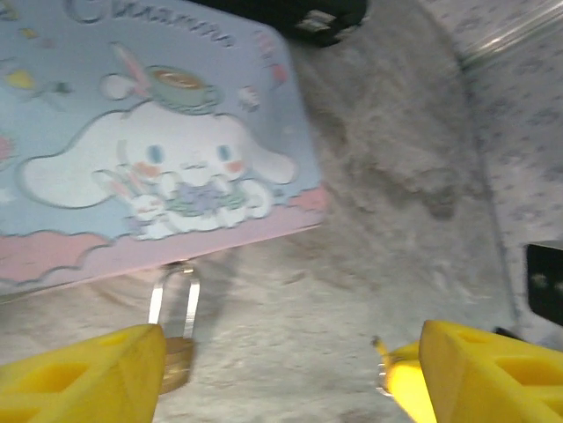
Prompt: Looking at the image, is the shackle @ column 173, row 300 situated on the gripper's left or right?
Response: left

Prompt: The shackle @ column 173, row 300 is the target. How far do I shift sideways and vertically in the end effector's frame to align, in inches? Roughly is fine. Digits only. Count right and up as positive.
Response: -3, -3

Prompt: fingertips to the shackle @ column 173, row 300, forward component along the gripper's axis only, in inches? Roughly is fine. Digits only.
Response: 4

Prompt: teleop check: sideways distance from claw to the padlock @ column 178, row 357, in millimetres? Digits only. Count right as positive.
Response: -59

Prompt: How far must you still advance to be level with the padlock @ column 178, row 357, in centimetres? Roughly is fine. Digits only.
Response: 6

